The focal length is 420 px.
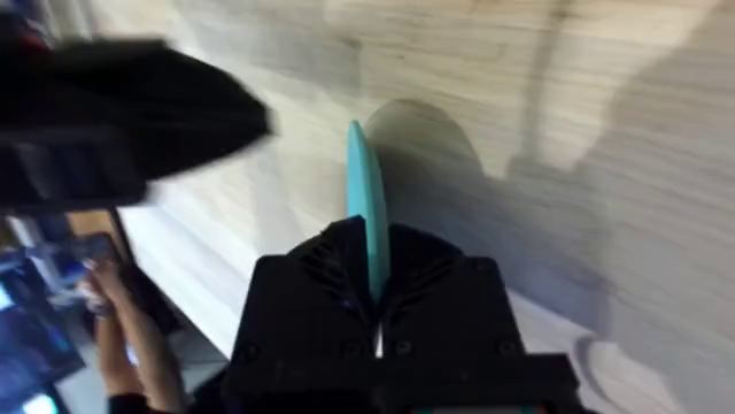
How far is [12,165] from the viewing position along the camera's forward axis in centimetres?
14.1

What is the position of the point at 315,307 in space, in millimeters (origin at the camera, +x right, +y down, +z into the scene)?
(-18, 33, 128)

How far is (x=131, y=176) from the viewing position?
0.153 metres

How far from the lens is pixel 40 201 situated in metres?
0.148

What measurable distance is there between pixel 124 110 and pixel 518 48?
0.145m

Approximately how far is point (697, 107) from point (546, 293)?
0.098 metres

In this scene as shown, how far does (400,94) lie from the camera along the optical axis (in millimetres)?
206

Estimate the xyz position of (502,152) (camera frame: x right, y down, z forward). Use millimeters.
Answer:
(56, -21, 180)

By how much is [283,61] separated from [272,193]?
0.110 meters

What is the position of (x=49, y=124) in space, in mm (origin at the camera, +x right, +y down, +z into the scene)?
(-106, -25, 137)

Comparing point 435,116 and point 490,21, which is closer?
point 490,21

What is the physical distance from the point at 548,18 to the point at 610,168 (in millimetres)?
58

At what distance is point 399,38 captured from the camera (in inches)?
7.62

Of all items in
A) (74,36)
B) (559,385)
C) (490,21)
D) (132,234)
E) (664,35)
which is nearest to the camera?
(559,385)

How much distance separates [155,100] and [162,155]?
0.022 metres

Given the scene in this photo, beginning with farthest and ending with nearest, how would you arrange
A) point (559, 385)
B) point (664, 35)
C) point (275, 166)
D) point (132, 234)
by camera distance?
point (132, 234), point (275, 166), point (664, 35), point (559, 385)

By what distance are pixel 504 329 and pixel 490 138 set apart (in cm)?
9.0

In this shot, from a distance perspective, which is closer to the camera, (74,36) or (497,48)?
(497,48)

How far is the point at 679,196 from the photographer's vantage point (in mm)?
141

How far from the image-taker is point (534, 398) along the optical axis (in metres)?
0.097

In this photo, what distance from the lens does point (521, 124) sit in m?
0.169

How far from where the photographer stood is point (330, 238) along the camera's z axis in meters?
0.164

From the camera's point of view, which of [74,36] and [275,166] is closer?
[275,166]
